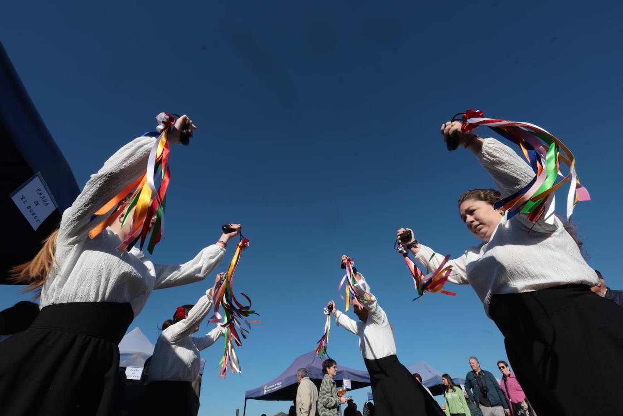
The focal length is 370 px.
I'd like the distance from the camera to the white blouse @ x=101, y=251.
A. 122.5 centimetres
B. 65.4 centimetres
A
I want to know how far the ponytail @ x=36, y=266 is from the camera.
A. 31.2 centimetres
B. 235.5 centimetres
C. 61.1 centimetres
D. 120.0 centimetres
D
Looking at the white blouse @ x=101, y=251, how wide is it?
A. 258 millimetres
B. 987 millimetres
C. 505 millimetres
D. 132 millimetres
C
